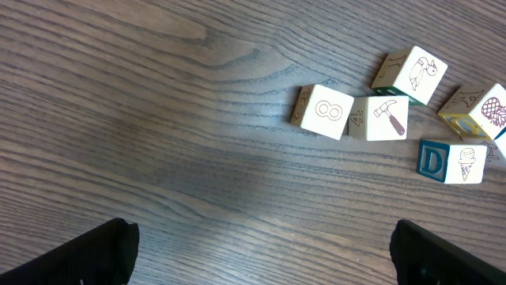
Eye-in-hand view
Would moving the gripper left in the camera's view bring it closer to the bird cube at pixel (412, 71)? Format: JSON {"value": "no"}
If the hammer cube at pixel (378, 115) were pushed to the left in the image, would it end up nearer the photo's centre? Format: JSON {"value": "yes"}
